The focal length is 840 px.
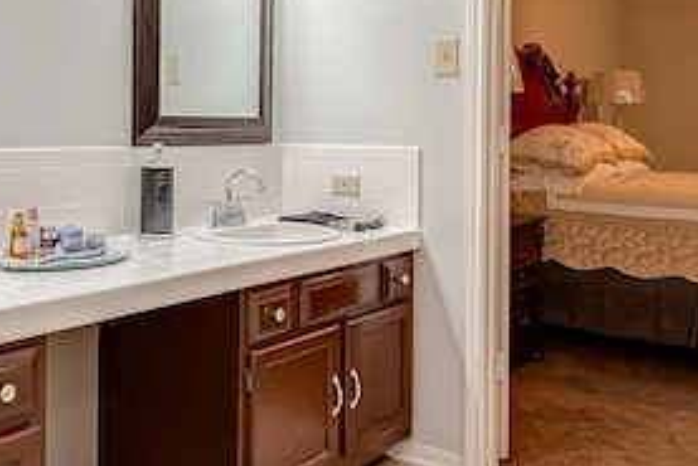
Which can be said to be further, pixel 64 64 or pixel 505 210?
pixel 505 210

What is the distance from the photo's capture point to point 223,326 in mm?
2169

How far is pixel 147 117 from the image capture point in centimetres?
252

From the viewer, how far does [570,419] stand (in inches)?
140

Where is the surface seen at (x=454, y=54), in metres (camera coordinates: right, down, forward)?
(0.34, -0.59, 2.79)

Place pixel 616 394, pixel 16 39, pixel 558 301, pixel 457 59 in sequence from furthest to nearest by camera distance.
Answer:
pixel 558 301 → pixel 616 394 → pixel 457 59 → pixel 16 39

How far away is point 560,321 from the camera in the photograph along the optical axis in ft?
15.3

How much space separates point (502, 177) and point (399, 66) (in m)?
0.51

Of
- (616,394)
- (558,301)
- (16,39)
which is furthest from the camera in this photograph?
(558,301)

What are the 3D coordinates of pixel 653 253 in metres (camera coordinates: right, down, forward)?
(1.40, 0.07, 4.32)

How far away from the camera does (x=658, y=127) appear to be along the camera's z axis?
7501 millimetres

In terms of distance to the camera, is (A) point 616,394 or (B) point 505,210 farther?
(A) point 616,394

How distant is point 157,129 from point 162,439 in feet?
3.00

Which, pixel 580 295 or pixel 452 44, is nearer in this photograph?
pixel 452 44

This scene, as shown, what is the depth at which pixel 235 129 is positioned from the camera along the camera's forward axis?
2895 millimetres

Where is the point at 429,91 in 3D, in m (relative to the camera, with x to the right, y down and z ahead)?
(0.26, -0.48, 2.87)

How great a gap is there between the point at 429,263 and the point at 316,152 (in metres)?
0.57

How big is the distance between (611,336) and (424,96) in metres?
2.23

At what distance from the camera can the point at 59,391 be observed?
7.70 ft

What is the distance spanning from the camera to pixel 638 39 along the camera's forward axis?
7.44m

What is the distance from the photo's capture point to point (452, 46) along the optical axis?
2791mm

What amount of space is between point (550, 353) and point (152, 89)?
2712 millimetres

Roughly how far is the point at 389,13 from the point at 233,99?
2.02 ft
